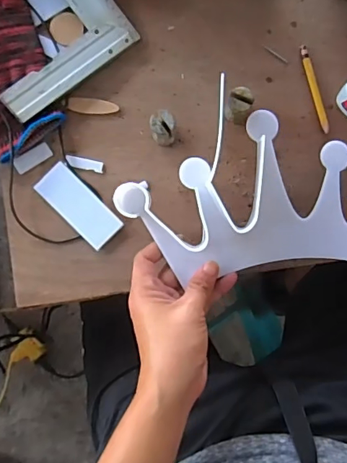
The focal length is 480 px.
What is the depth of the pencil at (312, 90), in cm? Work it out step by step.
Edges: (301, 46), (327, 134)
True size parallel to the image plane ≈ 9.8 cm
Size in pixels = sqrt((327 - 301)^2 + (134 - 46)^2) = 92 px
Distance = focal length * true size / size in pixels = 480 * 9.8 / 92 = 51.1 cm
